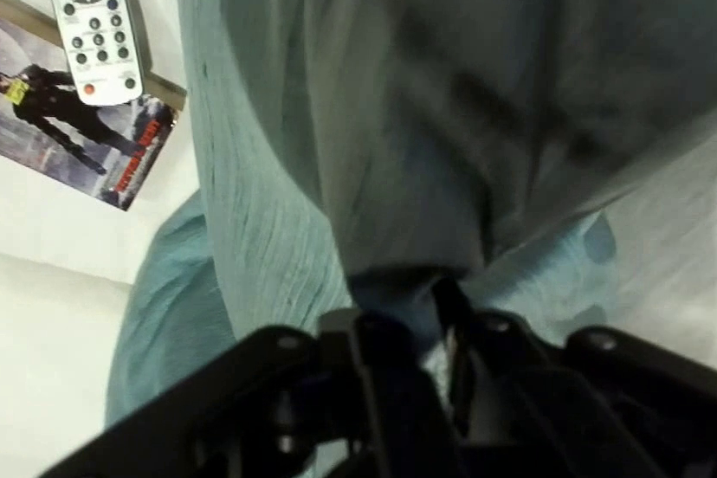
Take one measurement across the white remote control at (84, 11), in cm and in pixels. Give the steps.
Real size ≈ 4.6 cm
Edge pixels: (57, 16), (127, 4)
Size in the image = √((127 - 57)² + (16 - 4)²) = 71 px
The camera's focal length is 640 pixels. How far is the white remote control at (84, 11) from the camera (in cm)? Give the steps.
Distance = focal length × real size / size in the image = 640 × 4.6 / 71 = 41.5 cm
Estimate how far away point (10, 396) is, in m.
0.706
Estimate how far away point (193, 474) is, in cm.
9.1
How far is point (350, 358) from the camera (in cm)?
12.0
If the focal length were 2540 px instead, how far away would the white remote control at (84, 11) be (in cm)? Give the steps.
Distance = focal length × real size / size in the image = 2540 × 4.6 / 71 = 164.6 cm
